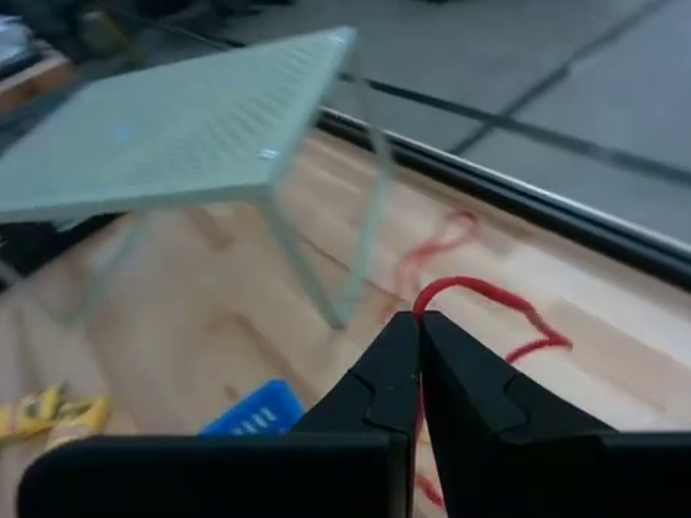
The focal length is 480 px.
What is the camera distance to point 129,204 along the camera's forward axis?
0.33 meters

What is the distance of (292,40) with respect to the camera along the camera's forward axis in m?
0.47

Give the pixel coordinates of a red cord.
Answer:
(494,291)

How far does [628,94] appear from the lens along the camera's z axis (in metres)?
1.84

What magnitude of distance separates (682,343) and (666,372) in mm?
26

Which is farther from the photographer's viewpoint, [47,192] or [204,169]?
[47,192]

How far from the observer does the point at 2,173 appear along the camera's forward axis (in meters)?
0.44

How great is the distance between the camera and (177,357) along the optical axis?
429 mm

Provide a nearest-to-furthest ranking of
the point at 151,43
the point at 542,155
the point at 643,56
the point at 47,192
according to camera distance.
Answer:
1. the point at 47,192
2. the point at 542,155
3. the point at 643,56
4. the point at 151,43

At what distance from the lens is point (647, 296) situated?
12.66 inches

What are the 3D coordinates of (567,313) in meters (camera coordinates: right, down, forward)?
(0.162, 0.040, 0.334)

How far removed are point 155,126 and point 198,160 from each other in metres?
0.10

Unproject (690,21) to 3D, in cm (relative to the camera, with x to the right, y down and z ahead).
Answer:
(161.7, -111.6, 206.5)

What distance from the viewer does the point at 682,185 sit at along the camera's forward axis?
1430mm

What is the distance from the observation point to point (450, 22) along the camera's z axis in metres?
2.88

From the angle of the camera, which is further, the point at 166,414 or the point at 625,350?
the point at 166,414

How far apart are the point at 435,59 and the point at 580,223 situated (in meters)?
2.48

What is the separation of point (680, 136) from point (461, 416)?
1.96 meters
